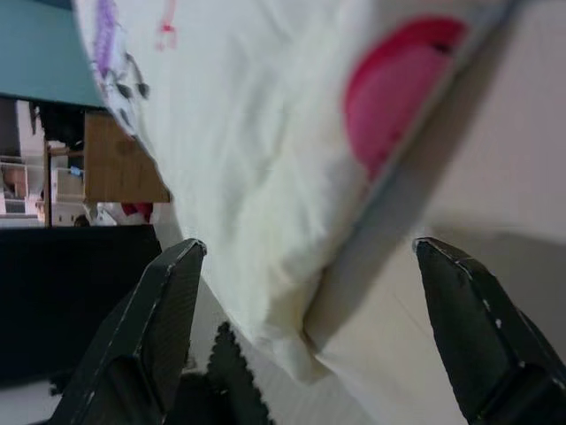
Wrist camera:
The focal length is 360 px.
What depth would a depth sensor at the camera report for the surface at (x=358, y=125) (millimetres)? 123 millimeters
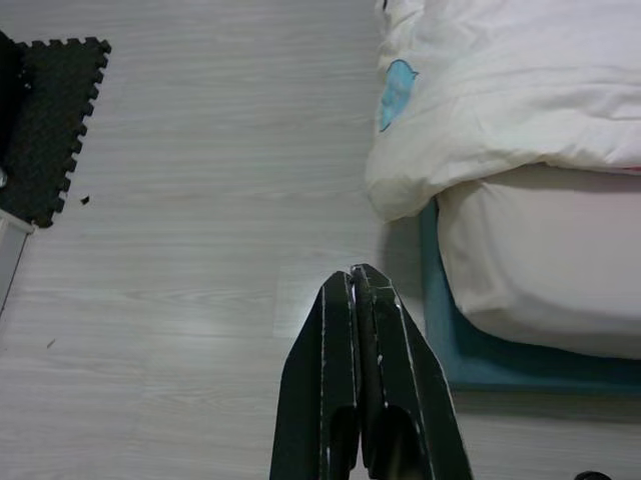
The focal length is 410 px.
What depth would a depth sensor at the camera report for the surface at (x=28, y=276) (millimetres)? 863 millimeters
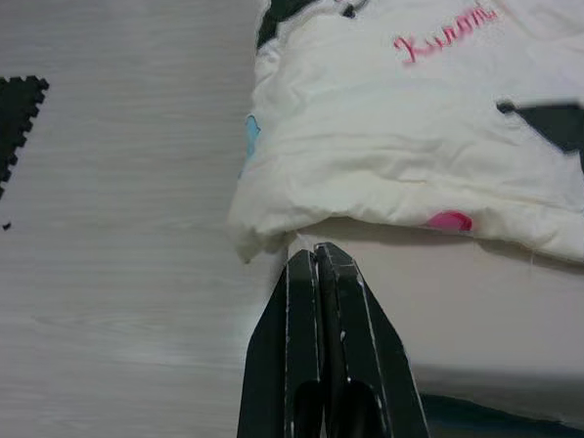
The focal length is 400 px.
What depth would a depth sensor at the camera report for the surface at (x=38, y=166) (millimetres)? 1024 millimeters
